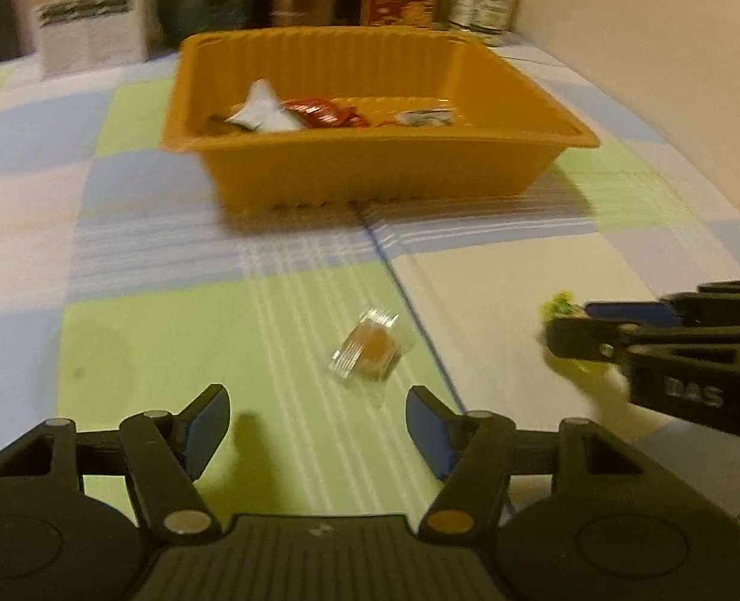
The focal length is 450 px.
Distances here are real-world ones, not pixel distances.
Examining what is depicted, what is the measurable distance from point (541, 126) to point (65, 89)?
455 millimetres

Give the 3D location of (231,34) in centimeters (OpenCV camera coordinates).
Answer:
(-11.4, -22.8, 32.4)

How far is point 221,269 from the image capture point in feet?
0.752

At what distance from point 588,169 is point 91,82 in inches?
19.82

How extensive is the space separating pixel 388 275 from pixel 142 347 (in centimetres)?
13.3

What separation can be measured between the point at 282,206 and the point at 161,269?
0.085 m

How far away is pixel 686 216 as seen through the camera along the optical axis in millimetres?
353

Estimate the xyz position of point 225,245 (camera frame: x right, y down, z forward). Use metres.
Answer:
(-0.080, -0.031, 0.241)

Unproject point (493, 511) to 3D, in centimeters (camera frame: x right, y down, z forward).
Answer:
(2.1, 3.5, 6.7)

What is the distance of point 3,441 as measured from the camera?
0.140 metres

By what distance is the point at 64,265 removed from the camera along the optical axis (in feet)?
0.693

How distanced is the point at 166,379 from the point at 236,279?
67 mm

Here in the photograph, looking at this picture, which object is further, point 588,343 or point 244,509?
point 588,343

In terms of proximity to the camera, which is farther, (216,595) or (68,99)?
(68,99)

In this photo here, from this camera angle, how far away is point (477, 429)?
0.100 m

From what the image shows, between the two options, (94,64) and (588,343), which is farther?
(94,64)

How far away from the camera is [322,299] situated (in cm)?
22.7

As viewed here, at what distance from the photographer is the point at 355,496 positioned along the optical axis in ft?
0.536

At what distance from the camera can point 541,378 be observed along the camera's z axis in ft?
0.700

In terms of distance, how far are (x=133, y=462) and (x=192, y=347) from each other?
0.128 m

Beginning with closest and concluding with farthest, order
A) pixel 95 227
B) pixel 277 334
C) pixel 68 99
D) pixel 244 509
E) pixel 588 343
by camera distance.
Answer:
1. pixel 244 509
2. pixel 588 343
3. pixel 277 334
4. pixel 95 227
5. pixel 68 99

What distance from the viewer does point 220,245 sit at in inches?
9.48

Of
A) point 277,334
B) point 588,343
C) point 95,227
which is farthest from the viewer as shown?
point 95,227
